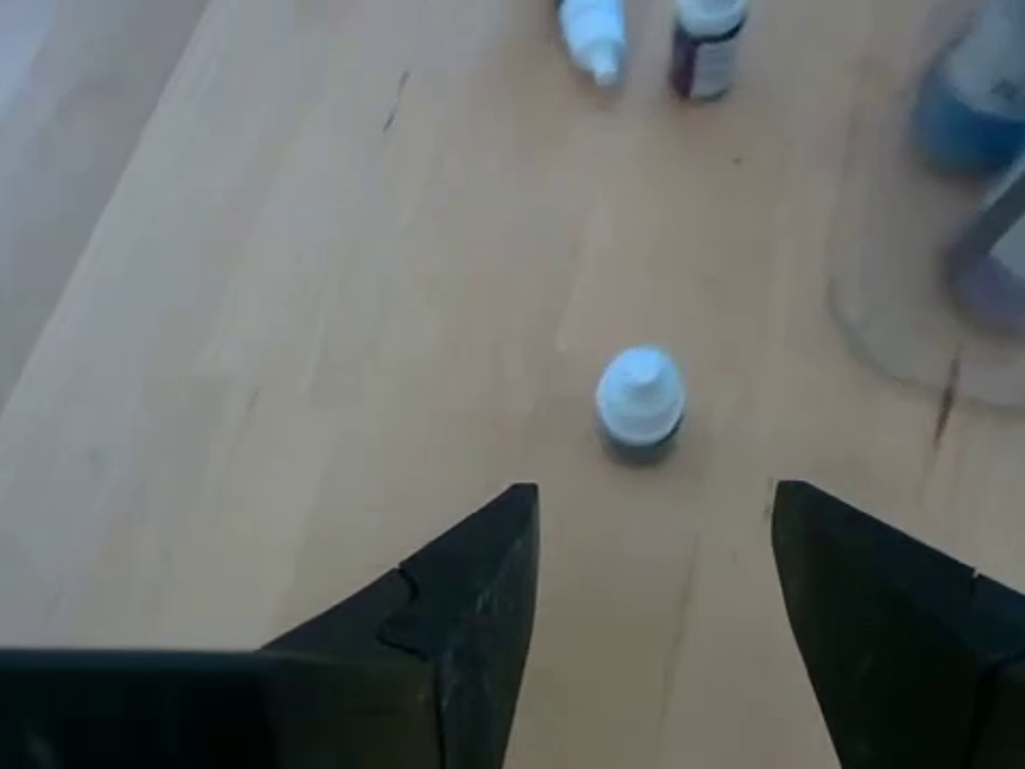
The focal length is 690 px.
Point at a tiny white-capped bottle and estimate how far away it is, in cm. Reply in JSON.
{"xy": [594, 50], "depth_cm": 19.2}
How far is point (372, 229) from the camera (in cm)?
19.4
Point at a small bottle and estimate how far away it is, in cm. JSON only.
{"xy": [641, 394], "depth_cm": 13.1}
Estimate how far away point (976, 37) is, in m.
0.161
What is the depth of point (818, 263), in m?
0.182
